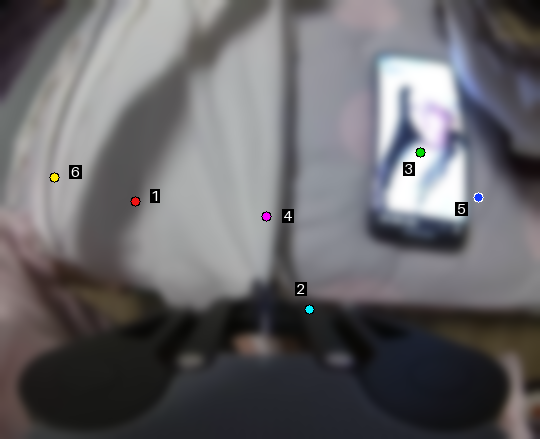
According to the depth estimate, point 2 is 9.2 centimetres from the camera.
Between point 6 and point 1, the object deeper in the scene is point 6.
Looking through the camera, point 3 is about 15.5 centimetres away.
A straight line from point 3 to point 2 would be 14.4 centimetres long.
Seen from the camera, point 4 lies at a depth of 18.0 centimetres.
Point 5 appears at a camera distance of 14.3 centimetres.
